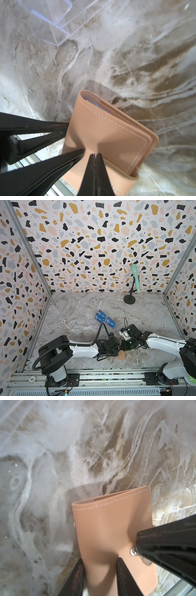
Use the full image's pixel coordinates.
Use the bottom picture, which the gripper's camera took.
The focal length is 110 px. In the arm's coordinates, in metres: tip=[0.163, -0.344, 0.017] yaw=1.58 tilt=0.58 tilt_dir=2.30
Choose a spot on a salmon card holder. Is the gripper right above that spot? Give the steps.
Salmon card holder: pixel (111, 527)
Spot straight below the gripper: (99, 566)
Error right in the image ≈ 0.006 m
Error up in the image ≈ 0.034 m
Image right, in the arm's axes = (cos(yaw), sin(yaw)) = (cos(1.58), sin(1.58)) = (-0.009, 1.000)
Image up, in the arm's axes = (-sin(yaw), cos(yaw)) = (-1.000, -0.009)
Move = error right × image right + error up × image up = 0.006 × (-0.009, 1.000) + 0.034 × (-1.000, -0.009) = (-0.034, 0.006) m
Goal = tip + move = (0.163, -0.344) + (-0.034, 0.006) = (0.129, -0.338) m
Length of the move = √((-0.034)² + 0.006²) = 0.035 m
Lined up (within 0.02 m)? 0.035 ≥ 0.02, so no
